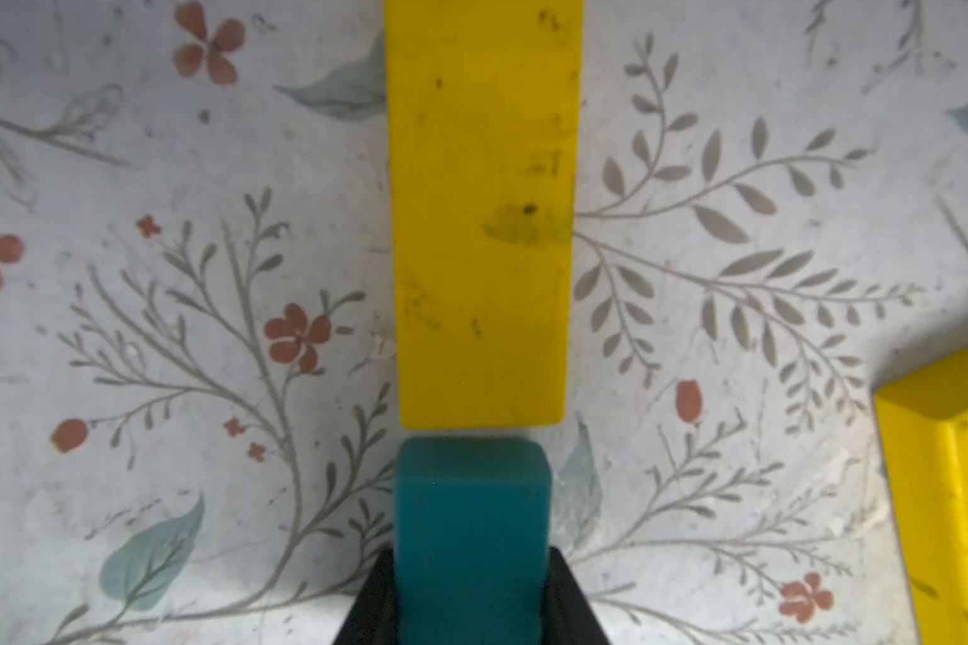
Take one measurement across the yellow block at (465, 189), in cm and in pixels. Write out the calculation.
Physical size ≈ 2.8 cm
Opposite edges: (392, 189), (572, 189)
Size in the image = 572 − 392 = 180 px
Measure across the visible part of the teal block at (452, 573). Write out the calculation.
Physical size ≈ 2.8 cm
Opposite edges: (395, 573), (546, 573)
Size in the image = 546 − 395 = 151 px
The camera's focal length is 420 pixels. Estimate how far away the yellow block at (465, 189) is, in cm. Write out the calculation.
Depth = focal length × physical size ÷ size in the image = 420 × 2.8 ÷ 180 = 6.5 cm
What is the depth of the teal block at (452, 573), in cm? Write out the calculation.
Depth = focal length × physical size ÷ size in the image = 420 × 2.8 ÷ 151 = 7.8 cm
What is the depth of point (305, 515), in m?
0.090
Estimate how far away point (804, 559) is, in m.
0.102
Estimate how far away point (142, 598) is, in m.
0.092
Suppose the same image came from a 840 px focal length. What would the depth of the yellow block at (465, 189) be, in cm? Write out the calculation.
Depth = focal length × physical size ÷ size in the image = 840 × 2.8 ÷ 180 = 13.1 cm
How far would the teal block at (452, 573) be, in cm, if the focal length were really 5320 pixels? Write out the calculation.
Depth = focal length × physical size ÷ size in the image = 5320 × 2.8 ÷ 151 = 98.6 cm
